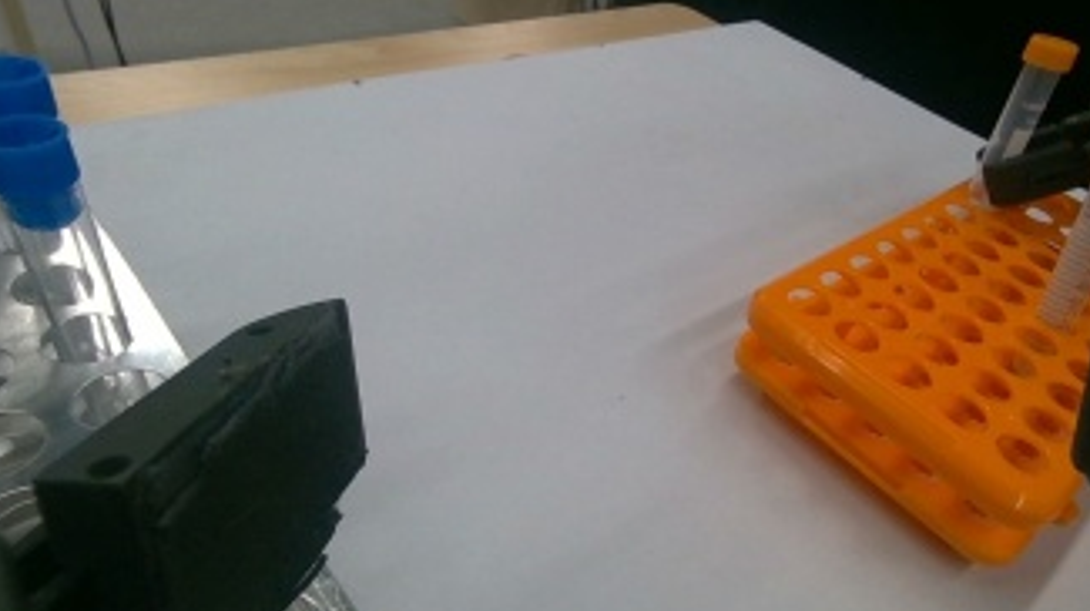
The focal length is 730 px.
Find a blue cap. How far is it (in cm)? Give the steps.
Position in the image: (21, 146)
Opposite edges: (10, 118), (47, 230)
Apparent size = √((47 - 10)² + (230 - 118)²) = 118 px
Real size ≈ 2.3 cm
Depth = focal length × real size / apparent size = 730 × 2.3 / 118 = 14.2 cm
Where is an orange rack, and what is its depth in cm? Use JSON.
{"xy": [900, 350], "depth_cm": 26.8}
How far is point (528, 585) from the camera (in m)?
0.222
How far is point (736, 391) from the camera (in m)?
0.304
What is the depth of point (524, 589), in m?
0.221
